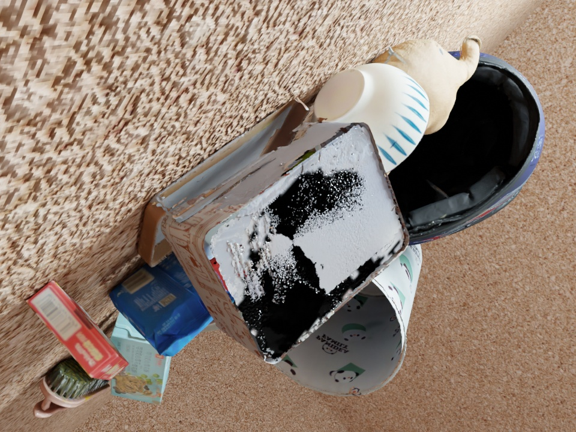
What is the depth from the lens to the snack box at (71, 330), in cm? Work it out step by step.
Opposite edges: (40, 288), (115, 375)
Physical size parallel to the image plane ≈ 9.6 cm
Size in the image = √((115 - 40)² + (375 - 288)²) = 115 px
Focal length ≈ 550 px
Depth = focal length · physical size / size in the image = 550 · 9.6 / 115 = 45.9 cm
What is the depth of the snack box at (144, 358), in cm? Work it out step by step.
Opposite edges: (122, 314), (122, 397)
Physical size parallel to the image plane ≈ 11.4 cm
Size in the image = 397 - 314 = 83 px
Depth = focal length · physical size / size in the image = 550 · 11.4 / 83 = 75.5 cm
